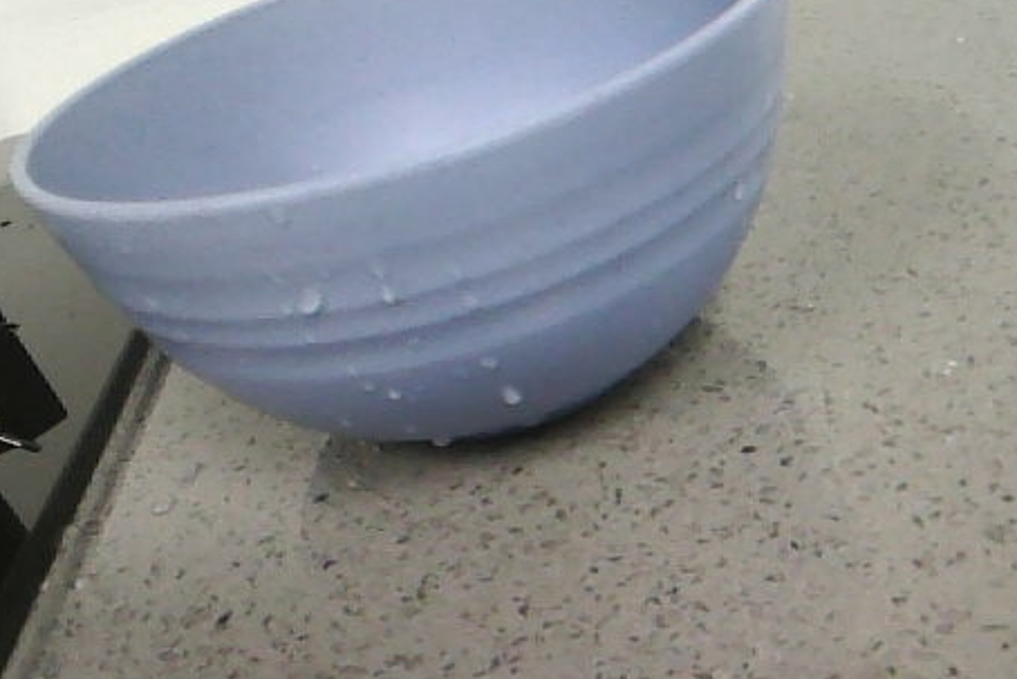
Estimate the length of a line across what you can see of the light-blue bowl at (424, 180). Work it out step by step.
Physical size ≈ 12.3 cm
Edges: (30, 205), (758, 205)
Size in pixels = 758 − 30 = 728 px
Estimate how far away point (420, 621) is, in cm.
19.1
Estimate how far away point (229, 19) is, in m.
0.257
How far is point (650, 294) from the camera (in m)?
0.192
